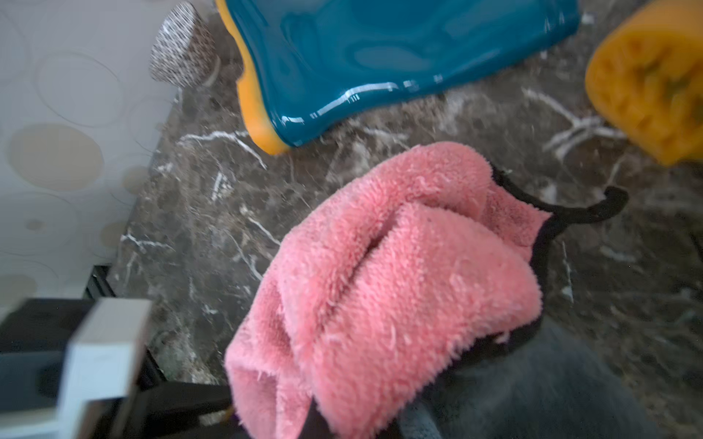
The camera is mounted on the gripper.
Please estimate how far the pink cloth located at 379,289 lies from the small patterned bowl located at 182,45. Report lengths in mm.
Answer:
437 mm
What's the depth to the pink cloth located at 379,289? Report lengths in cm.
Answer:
6.7 cm
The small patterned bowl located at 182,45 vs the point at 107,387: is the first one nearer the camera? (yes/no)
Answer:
no
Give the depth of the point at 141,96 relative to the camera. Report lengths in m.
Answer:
0.467 m
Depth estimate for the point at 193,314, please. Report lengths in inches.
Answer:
12.6 in
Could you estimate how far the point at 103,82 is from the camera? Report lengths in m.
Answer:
0.422 m
